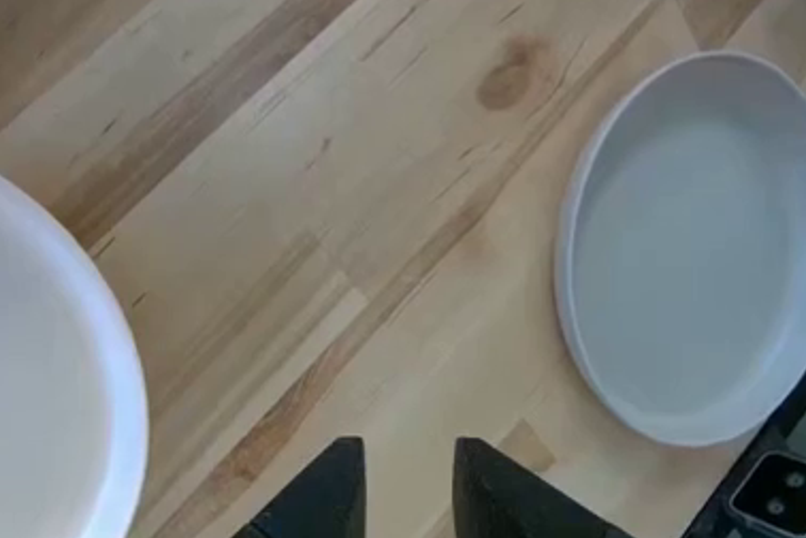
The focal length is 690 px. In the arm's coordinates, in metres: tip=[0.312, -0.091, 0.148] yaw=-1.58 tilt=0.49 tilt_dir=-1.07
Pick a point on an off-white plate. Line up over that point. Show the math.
Off-white plate: at (698, 267)
Where the gripper would land: (198, 358)
Gap right in the picture ≈ 0.253 m
Gap up in the picture ≈ 0.033 m
Picture right, in the arm's axes = (cos(yaw), sin(yaw)) = (cos(-1.58), sin(-1.58)) = (-0.009, -1.000)
Picture up, in the arm's axes = (-sin(yaw), cos(yaw)) = (1.000, -0.009)
Move = gap right × picture right + gap up × picture up = 0.253 × (-0.009, -1.000) + 0.033 × (1.000, -0.009) = (0.031, -0.253) m
New position = tip + move = (0.312, -0.091) + (0.031, -0.253) = (0.343, -0.344) m
Length of the move = √(0.031² + (-0.253)²) = 0.255 m
Already lined up (within 0.02 m)? 0.255 ≥ 0.02, so no
